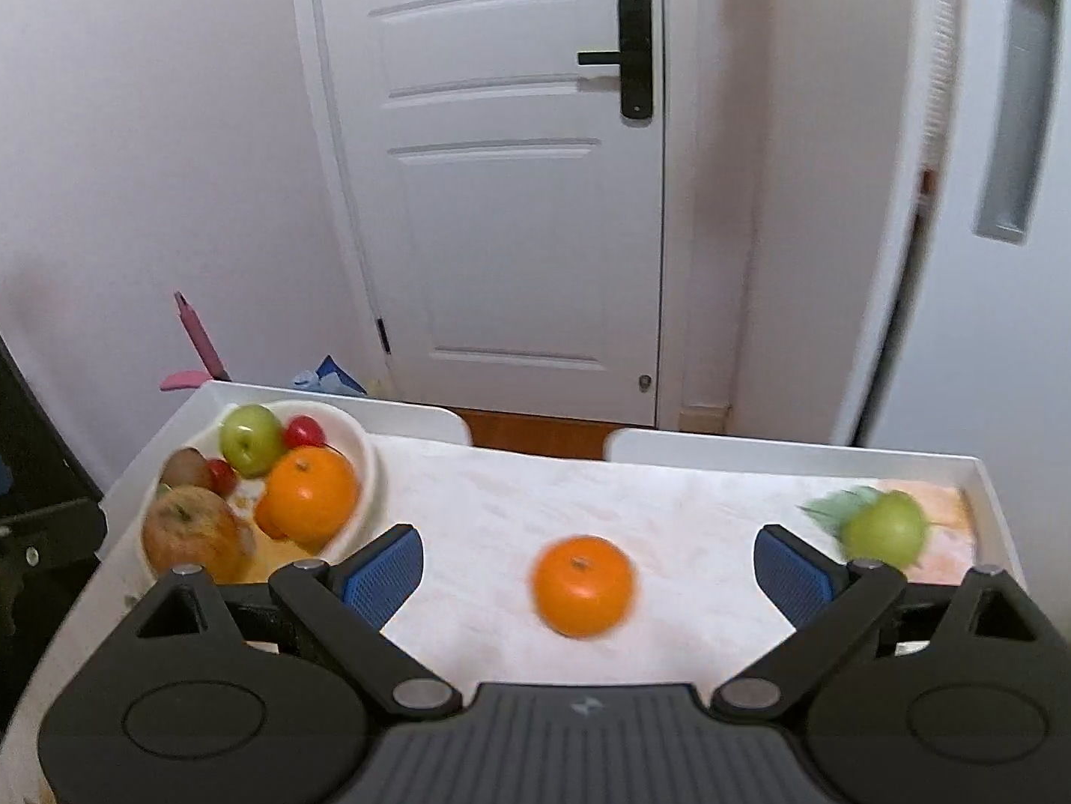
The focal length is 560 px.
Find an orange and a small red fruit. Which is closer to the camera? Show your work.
Orange: at (583, 582), depth: about 27.8 cm
Small red fruit: at (304, 430), depth: about 38.9 cm
Depths: 27.8 < 38.9
Closer to the camera: orange
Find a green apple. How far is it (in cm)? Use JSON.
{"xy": [249, 440], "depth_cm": 36.1}
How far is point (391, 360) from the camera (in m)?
1.550
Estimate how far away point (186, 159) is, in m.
0.762
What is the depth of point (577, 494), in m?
0.376
